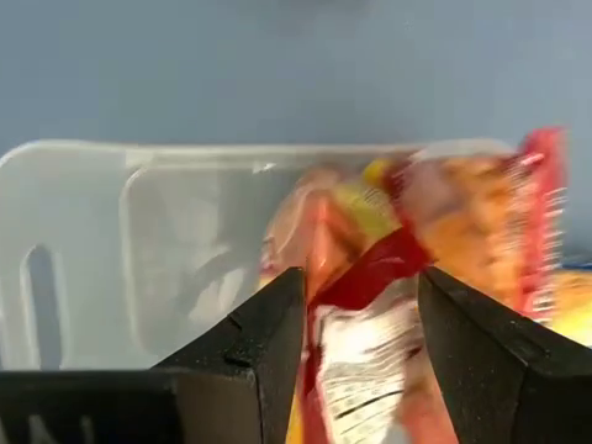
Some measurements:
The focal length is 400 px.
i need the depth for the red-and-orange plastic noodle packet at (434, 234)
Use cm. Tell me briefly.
Somewhere near 13.4 cm.
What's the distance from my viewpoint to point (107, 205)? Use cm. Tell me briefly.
23.6 cm or so.
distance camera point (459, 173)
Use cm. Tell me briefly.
Roughly 13.3 cm.
